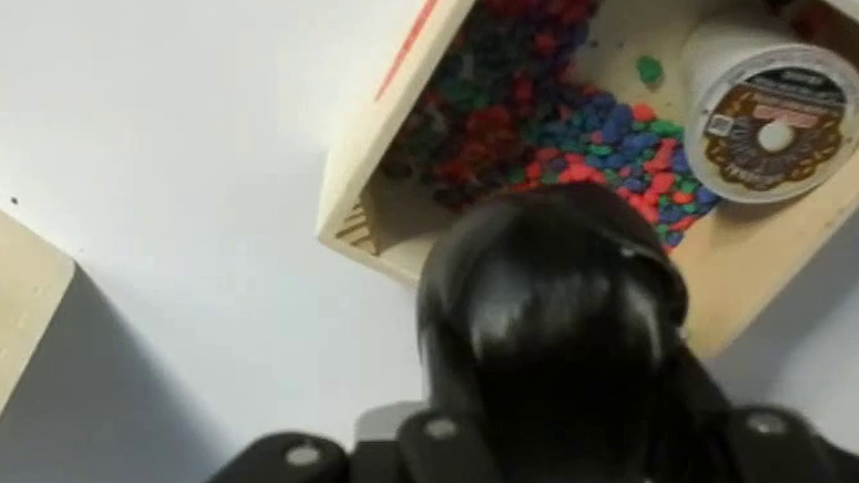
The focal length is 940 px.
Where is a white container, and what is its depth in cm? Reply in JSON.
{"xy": [776, 90], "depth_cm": 26.2}
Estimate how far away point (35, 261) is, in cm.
34.1
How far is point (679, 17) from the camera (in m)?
0.302
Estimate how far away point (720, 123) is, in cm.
27.0
